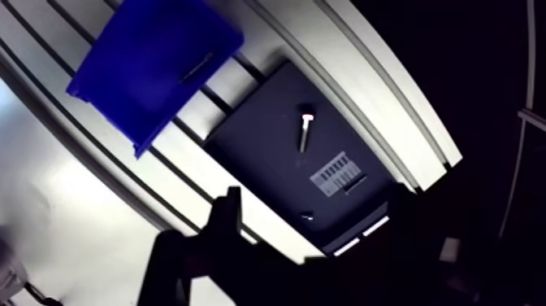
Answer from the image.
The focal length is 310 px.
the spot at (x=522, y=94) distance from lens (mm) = 1169
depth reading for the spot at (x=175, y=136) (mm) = 348
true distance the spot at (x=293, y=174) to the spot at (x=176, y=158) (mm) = 138
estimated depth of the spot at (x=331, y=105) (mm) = 313
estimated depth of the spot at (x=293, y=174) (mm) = 355
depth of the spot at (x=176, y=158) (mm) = 360
